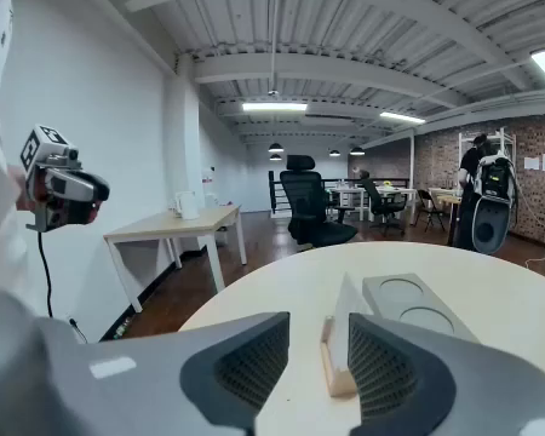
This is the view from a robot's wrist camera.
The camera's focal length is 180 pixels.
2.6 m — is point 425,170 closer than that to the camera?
Nope

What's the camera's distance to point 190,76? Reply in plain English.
That's 2.26 m.

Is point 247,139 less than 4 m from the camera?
Nope

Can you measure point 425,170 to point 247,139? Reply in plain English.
Around 5.33 m.

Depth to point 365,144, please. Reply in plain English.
About 5.84 m from the camera.

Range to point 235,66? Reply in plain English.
I'd estimate 2.31 m.

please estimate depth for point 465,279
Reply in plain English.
0.32 m from the camera.

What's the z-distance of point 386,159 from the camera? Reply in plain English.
5.41 m, roughly.

